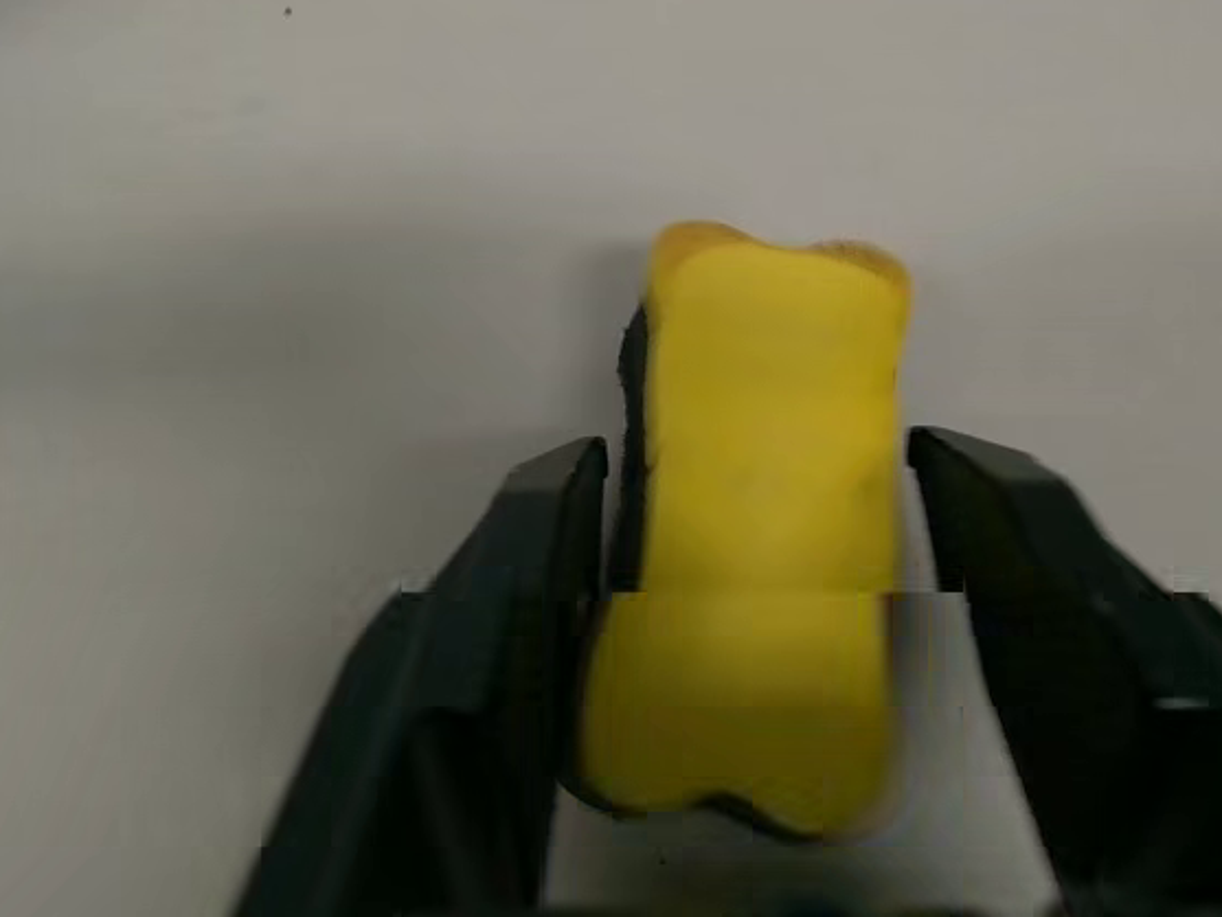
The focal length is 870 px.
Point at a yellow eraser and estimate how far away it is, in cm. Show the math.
Location: (757, 567)
Opposite edges: (725, 808), (804, 248)
Apparent span = √((804 − 725)² + (808 − 248)²) = 566 px
True span ≈ 6.5 cm
Depth = focal length × true span / apparent span = 870 × 6.5 / 566 = 10.0 cm
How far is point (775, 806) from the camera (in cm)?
8.6
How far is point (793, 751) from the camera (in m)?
0.087
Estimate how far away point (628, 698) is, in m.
0.087
